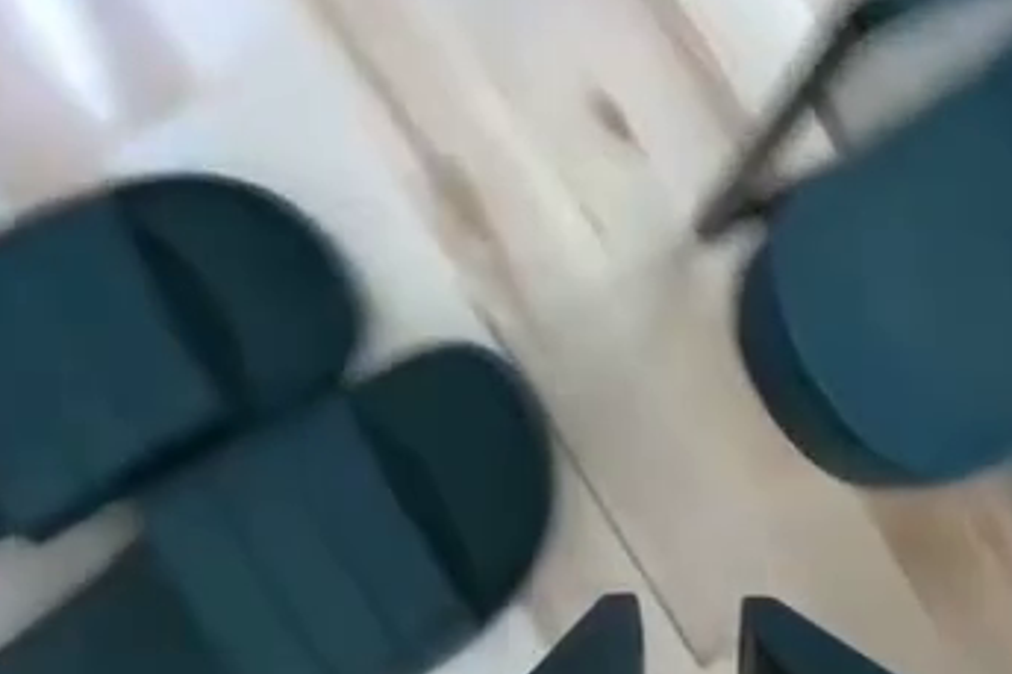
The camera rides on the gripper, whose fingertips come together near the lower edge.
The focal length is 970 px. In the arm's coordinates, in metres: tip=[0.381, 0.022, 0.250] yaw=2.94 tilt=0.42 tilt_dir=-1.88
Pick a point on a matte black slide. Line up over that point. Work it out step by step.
Matte black slide: at (336, 548)
Where the gripper would land: (608, 564)
Offset right in the picture ~ -0.089 m
Offset up in the picture ~ 0.006 m
Picture right, in the arm's axes = (cos(yaw), sin(yaw)) = (cos(2.94), sin(2.94)) = (-0.980, 0.200)
Picture up, in the arm's axes = (-sin(yaw), cos(yaw)) = (-0.200, -0.980)
Move = offset right * picture right + offset up * picture up = -0.089 * (-0.980, 0.200) + 0.006 * (-0.200, -0.980) = (0.086, -0.024) m
New position = tip + move = (0.381, 0.022) + (0.086, -0.024) = (0.467, -0.002) m
Length of the move = sqrt(0.086**2 + (-0.024)**2) = 0.089 m
Lined up to begin with (within 0.02 m)? 0.089 >= 0.02, so no
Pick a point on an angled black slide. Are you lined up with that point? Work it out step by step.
Angled black slide: at (113, 331)
Where the gripper would land: (608, 564)
Offset right in the picture ~ -0.159 m
Offset up in the picture ~ 0.076 m
Picture right, in the arm's axes = (cos(yaw), sin(yaw)) = (cos(2.94), sin(2.94)) = (-0.980, 0.200)
Picture up, in the arm's axes = (-sin(yaw), cos(yaw)) = (-0.200, -0.980)
Move = offset right * picture right + offset up * picture up = -0.159 * (-0.980, 0.200) + 0.076 * (-0.200, -0.980) = (0.141, -0.106) m
New position = tip + move = (0.381, 0.022) + (0.141, -0.106) = (0.522, -0.084) m
Length of the move = sqrt(0.141**2 + (-0.106)**2) = 0.176 m
Lined up (within 0.02 m)? 0.176 >= 0.02, so no
